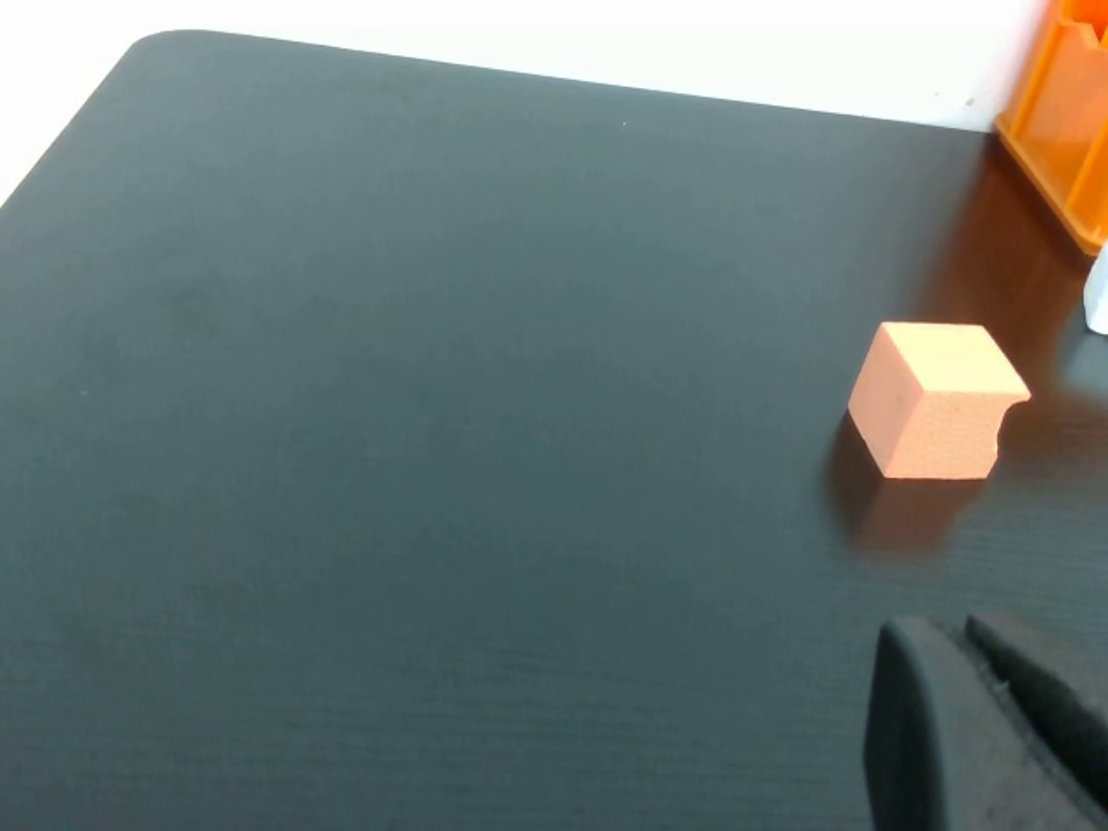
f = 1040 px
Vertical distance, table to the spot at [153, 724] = 0 in
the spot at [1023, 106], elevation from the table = 1 in
